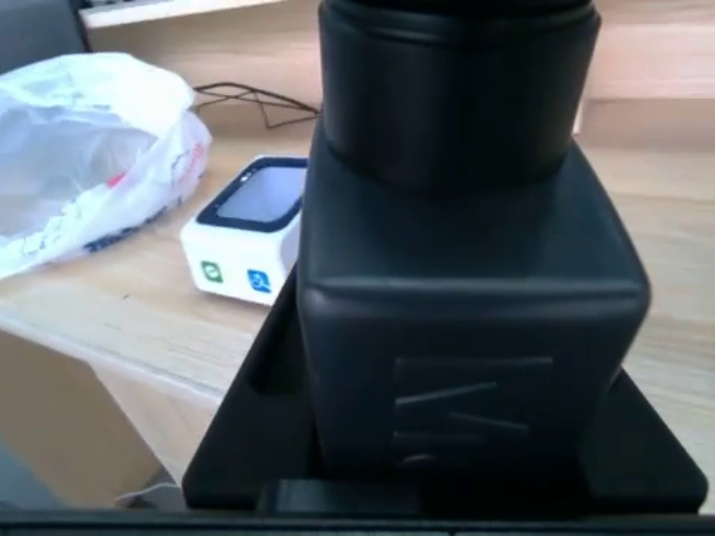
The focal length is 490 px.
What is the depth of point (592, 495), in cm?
6.7
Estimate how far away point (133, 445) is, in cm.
129.2
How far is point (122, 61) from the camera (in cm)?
54.9
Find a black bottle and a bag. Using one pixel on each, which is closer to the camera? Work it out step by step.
Black bottle: at (474, 292), depth ~ 5.2 cm
Bag: at (57, 149), depth ~ 61.3 cm
Compare the depths: 5.2 < 61.3
Closer: black bottle
